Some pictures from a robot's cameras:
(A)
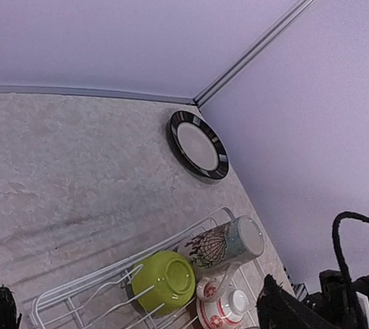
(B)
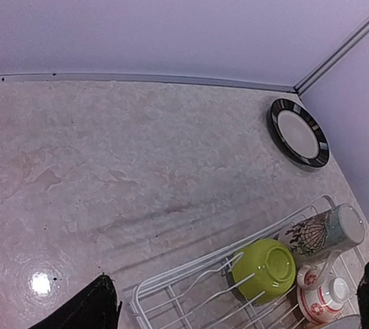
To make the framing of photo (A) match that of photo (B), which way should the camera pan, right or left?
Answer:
left
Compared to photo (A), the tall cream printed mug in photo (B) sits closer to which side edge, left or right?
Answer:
right
